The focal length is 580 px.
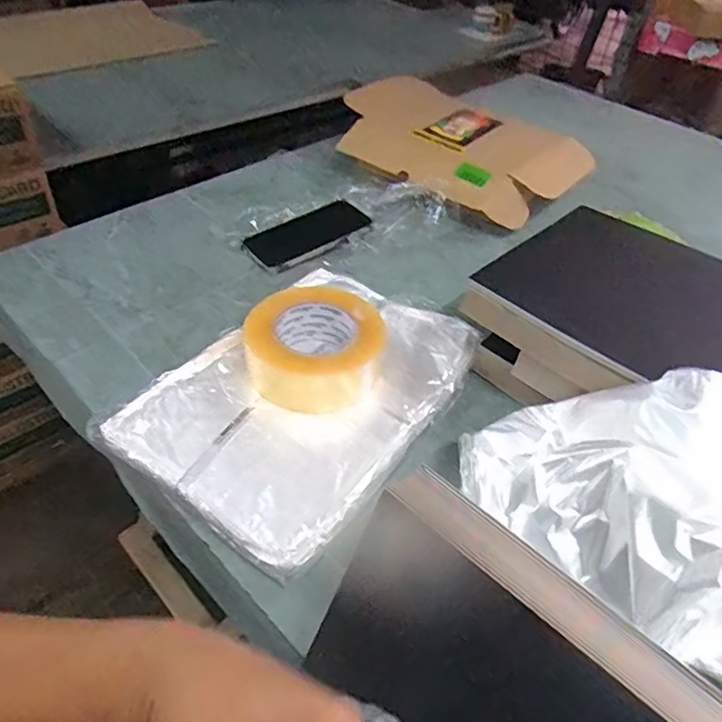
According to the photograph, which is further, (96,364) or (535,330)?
(96,364)

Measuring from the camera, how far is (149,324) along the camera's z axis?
66.2 cm

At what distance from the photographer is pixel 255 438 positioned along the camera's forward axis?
1.689ft

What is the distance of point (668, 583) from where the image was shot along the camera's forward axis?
1.253 ft

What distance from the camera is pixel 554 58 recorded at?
8.040 ft

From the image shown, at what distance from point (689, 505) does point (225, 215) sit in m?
0.681

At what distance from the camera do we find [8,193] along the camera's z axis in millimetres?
1139

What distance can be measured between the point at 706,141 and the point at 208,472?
4.410 feet

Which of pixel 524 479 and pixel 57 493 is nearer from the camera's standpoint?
pixel 524 479

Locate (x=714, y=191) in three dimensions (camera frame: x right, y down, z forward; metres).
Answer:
(0.653, -0.314, 1.070)

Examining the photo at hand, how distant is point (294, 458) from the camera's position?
1.636 ft

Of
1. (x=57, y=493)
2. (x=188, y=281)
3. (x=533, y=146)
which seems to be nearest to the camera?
(x=188, y=281)

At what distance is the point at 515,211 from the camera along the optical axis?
0.838 meters

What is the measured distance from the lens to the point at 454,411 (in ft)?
1.896

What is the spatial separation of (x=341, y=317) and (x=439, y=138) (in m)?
0.445

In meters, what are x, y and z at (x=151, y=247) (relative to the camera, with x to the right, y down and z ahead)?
(-0.281, -0.151, 0.775)

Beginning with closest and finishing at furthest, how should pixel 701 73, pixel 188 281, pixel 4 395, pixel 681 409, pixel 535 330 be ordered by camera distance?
pixel 681 409
pixel 535 330
pixel 188 281
pixel 4 395
pixel 701 73

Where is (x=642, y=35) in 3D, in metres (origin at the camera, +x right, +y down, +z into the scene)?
(0.958, -1.106, 1.967)

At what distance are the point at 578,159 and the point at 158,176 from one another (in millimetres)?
1103

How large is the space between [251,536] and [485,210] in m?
0.558

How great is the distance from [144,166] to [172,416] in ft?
3.771

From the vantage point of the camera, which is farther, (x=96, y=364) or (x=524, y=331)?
(x=96, y=364)

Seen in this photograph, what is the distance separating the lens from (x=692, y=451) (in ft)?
1.345
